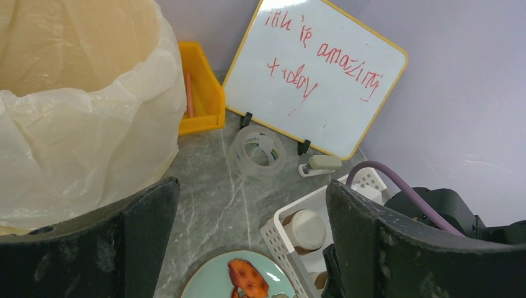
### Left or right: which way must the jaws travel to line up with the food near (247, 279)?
Left

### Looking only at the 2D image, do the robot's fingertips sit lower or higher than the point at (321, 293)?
Higher

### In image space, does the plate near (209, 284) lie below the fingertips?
Yes

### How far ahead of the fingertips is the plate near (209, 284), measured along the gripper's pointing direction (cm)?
About 1.6 centimeters

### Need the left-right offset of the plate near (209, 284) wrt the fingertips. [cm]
Left 7.4 centimeters

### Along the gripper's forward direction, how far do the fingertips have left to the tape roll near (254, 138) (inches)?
About 11.5 inches

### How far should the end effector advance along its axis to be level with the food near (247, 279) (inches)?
About 0.9 inches

